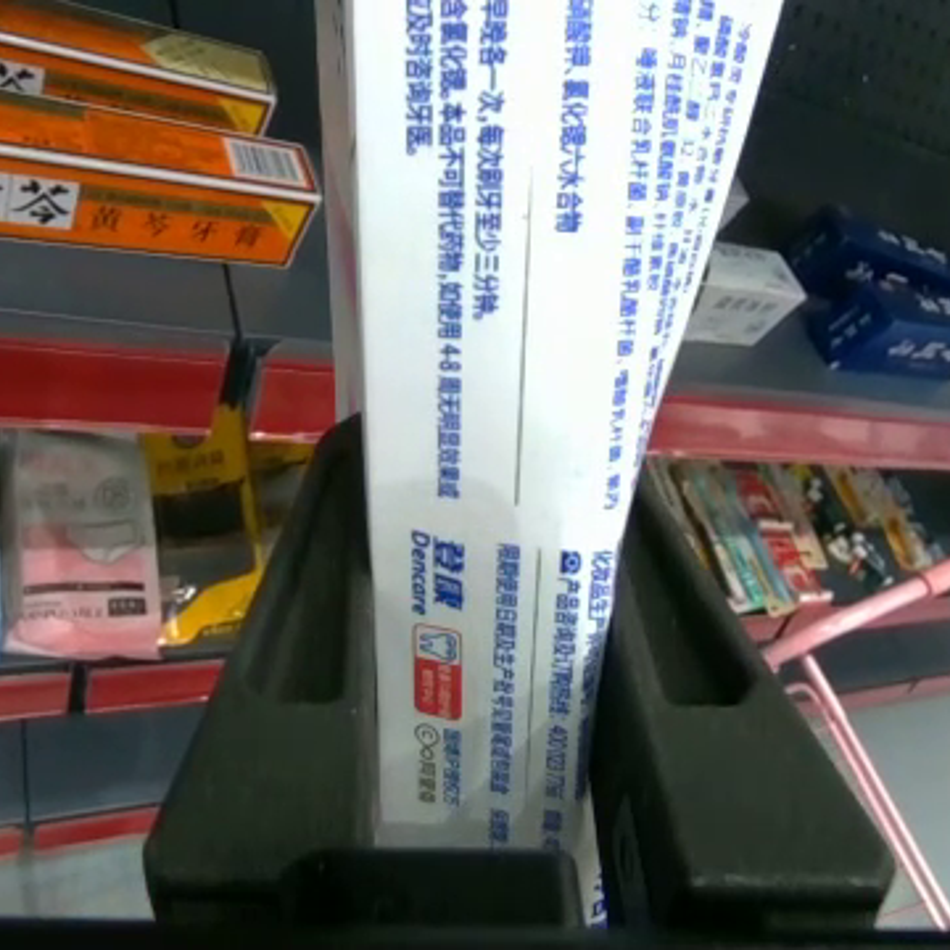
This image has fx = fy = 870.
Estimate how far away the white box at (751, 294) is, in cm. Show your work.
True span ≈ 5.9 cm
Endpoints: (735, 343), (766, 251)
Span in pixels = √((766 - 735)² + (343 - 251)²) = 97 px
Distance = focal length · true span / span in pixels = 870 · 5.9 / 97 = 52.9 cm
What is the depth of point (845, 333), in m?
0.60
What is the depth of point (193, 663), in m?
0.73
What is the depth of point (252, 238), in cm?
39.0
